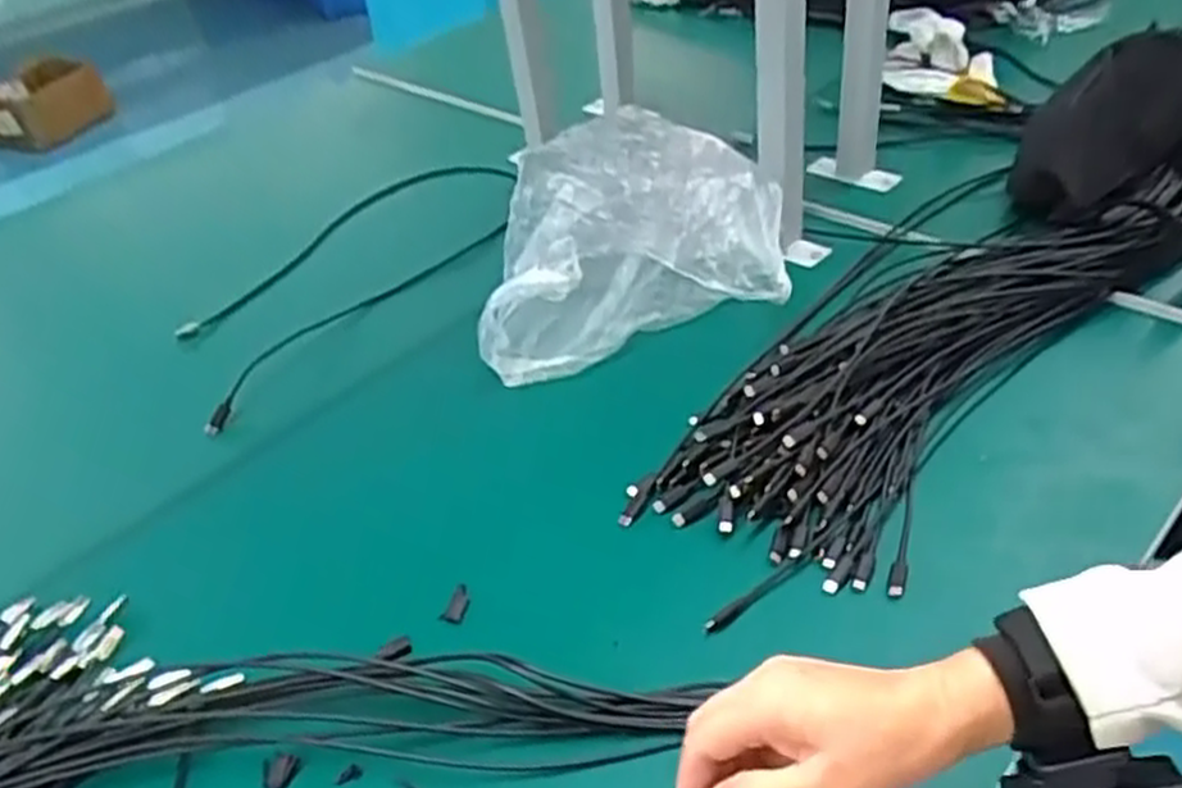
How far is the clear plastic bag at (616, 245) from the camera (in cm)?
85.3
